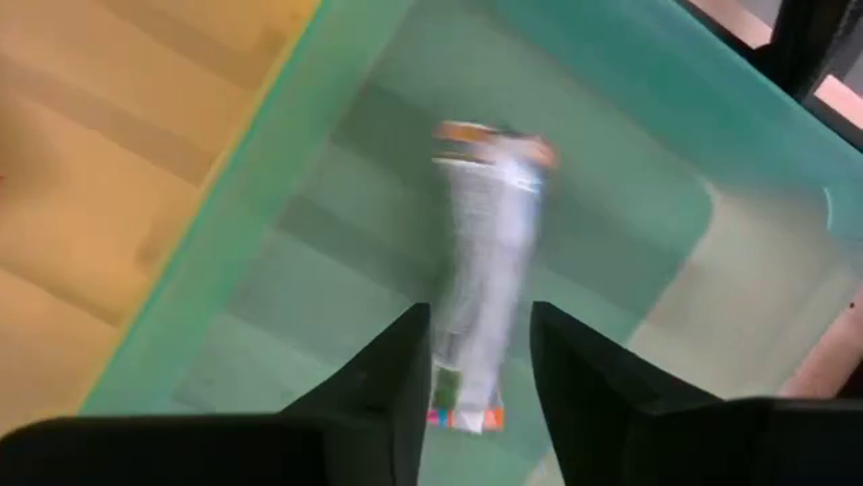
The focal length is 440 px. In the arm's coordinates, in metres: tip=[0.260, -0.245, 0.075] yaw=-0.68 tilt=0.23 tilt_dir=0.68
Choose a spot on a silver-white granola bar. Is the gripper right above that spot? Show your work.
Silver-white granola bar: pixel (484, 231)
Going straight down, the gripper lands at: (460, 275)
Error right in the image: about 0.008 m
Error up in the image: about 0.017 m
Image right, in the arm's axes = (cos(yaw), sin(yaw)) = (cos(-0.68), sin(-0.68)) = (0.778, -0.629)
Image up, in the arm's axes = (-sin(yaw), cos(yaw)) = (0.629, 0.778)
Move = error right * image right + error up * image up = 0.008 * (0.778, -0.629) + 0.017 * (0.629, 0.778) = (0.017, 0.008) m
New position = tip + move = (0.260, -0.245) + (0.017, 0.008) = (0.277, -0.237) m
Distance to move = sqrt(0.017^2 + 0.008^2) = 0.019 m
Lined up (within 0.02 m)? 0.019 < 0.02, so yes
